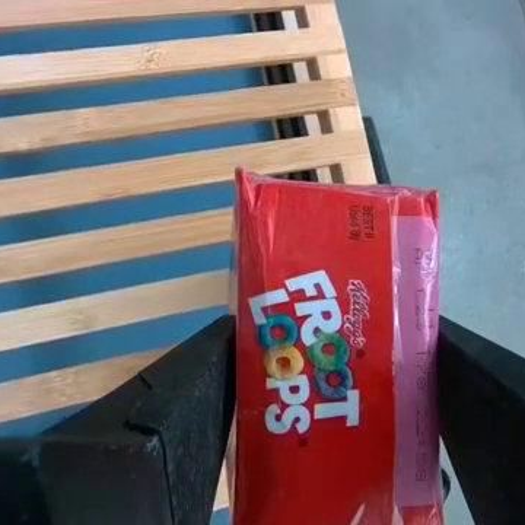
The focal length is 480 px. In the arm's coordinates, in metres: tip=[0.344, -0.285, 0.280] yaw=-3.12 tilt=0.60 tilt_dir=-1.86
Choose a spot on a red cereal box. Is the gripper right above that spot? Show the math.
Red cereal box: pixel (336, 423)
Where the gripper would land: (340, 339)
Error right in the picture ≈ -0.006 m
Error up in the picture ≈ -0.017 m
Picture right, in the arm's axes = (cos(yaw), sin(yaw)) = (cos(-3.12), sin(-3.12)) = (-1.000, -0.022)
Picture up, in the arm's axes = (-sin(yaw), cos(yaw)) = (0.022, -1.000)
Move = error right × picture right + error up × picture up = -0.006 × (-1.000, -0.022) + (-0.017) × (0.022, -1.000) = (0.006, 0.017) m
Target = tip + move = (0.344, -0.285) + (0.006, 0.017) = (0.350, -0.268) m
Distance to move = √(0.006² + 0.017²) = 0.018 m
Lined up (within 0.02 m)? 0.018 < 0.02, so yes
